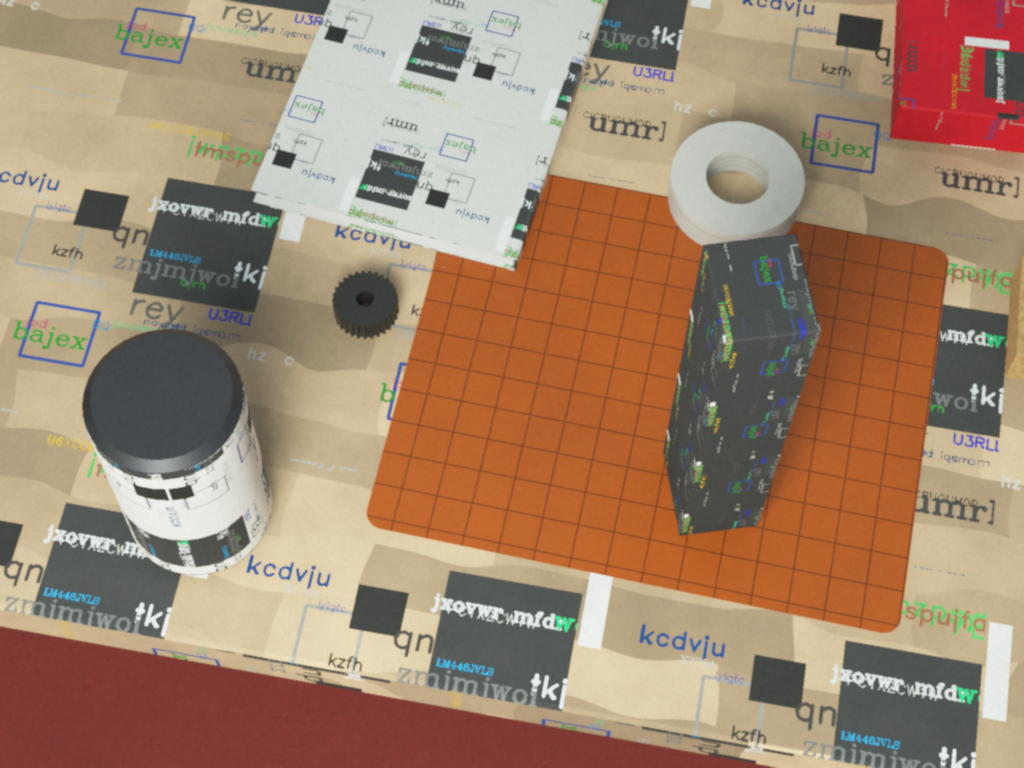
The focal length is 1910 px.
As for the can at (x=179, y=449) and the gear at (x=371, y=314), the farther away is the gear.
Along the camera's viewing axis, the box at (x=738, y=380) is seventy-five centimetres out.
Measured from the camera, the surface at (x=929, y=159) is ninety-eight centimetres away.
The surface at (x=545, y=639) is at a depth of eighty-six centimetres.
A straight line from the box at (x=738, y=380) to the gear at (x=371, y=314) would be twenty-four centimetres long.
The depth of the surface at (x=723, y=466) is eighty-two centimetres.
The camera sees the surface at (x=700, y=147) at a depth of ninety-six centimetres.
Straight-line distance, the can at (x=179, y=449) to the surface at (x=700, y=147): thirty-three centimetres.
